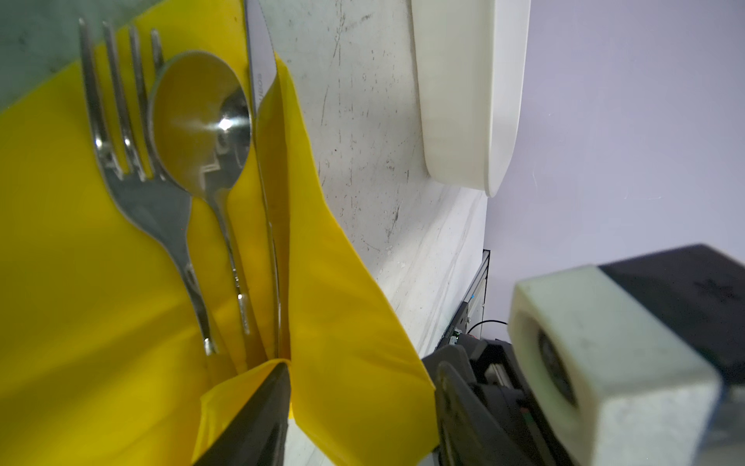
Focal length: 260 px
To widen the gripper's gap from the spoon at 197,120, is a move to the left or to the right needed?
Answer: right
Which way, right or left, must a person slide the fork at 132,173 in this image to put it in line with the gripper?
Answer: right
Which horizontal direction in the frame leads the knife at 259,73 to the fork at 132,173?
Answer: left
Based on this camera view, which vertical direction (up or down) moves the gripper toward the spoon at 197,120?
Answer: up
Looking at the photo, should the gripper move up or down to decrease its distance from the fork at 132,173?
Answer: up
